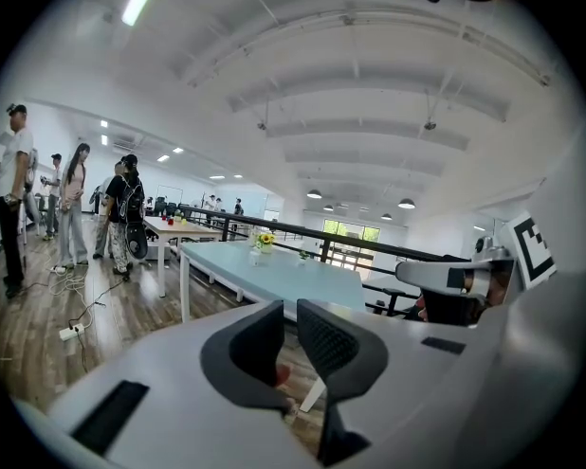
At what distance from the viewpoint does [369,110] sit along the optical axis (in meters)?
2.415

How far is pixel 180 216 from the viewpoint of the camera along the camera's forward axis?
1934 millimetres

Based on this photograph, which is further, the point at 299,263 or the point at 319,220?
the point at 319,220

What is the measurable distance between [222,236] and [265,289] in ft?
5.471

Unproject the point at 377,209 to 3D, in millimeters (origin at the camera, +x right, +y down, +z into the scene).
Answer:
(3678, -1055, 5672)

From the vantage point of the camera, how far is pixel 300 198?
20.993ft

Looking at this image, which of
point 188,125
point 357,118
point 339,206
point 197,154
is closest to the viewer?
point 188,125

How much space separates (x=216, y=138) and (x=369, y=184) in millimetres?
5367

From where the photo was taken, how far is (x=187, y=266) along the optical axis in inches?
36.15

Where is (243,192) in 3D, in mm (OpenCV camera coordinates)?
(-2070, -1738, 5646)

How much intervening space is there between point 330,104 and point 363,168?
9.086 ft

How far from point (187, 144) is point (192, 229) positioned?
2056mm

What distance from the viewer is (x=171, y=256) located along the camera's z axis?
2355 mm

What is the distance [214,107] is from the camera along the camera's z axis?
2.312 m

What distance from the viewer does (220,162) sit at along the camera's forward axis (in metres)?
3.004

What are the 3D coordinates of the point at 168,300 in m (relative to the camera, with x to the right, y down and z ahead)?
(-1.335, 0.726, 1.173)

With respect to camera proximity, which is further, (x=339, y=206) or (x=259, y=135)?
(x=339, y=206)

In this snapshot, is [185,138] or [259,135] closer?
[185,138]

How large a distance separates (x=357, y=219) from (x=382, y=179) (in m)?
1.948

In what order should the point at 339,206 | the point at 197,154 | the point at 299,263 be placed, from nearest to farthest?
the point at 299,263
the point at 197,154
the point at 339,206

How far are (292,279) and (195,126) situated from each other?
11.301ft

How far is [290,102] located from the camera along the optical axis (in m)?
2.584

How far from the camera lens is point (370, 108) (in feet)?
7.709
